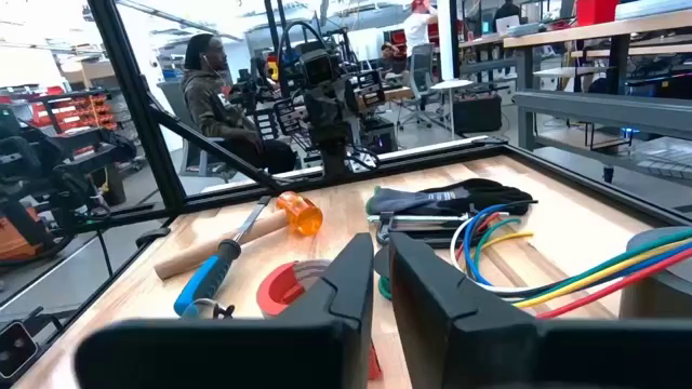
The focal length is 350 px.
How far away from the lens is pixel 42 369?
0.37 meters

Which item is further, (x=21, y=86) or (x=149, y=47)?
(x=149, y=47)

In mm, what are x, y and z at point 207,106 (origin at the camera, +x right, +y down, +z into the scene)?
(-989, -618, 2508)

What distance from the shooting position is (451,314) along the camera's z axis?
0.202ft

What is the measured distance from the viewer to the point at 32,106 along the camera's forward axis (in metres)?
3.95

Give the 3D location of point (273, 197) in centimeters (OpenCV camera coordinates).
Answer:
(-15.7, 1.1, 77.1)

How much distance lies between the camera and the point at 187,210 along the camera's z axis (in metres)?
0.78

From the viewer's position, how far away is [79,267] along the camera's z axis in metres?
2.54

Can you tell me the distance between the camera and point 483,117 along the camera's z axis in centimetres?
423.8

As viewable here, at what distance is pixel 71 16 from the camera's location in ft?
14.83

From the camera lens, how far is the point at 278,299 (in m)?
0.34

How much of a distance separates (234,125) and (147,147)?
192.5cm

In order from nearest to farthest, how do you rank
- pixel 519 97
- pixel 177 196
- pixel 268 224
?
pixel 268 224 → pixel 177 196 → pixel 519 97

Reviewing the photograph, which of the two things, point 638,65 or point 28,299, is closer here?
point 28,299

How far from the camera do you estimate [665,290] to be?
22.8cm

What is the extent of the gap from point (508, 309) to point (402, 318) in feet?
0.12

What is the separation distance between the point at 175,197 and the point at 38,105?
4630 mm

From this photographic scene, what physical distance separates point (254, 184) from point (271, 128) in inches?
71.48

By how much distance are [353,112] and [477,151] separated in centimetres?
33.8

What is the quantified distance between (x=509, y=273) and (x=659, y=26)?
128.1 cm

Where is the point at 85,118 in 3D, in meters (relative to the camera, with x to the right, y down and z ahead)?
(-3.211, -0.918, 4.296)

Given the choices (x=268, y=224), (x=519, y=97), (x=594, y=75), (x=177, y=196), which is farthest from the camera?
(x=519, y=97)

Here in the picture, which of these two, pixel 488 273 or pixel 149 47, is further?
pixel 149 47
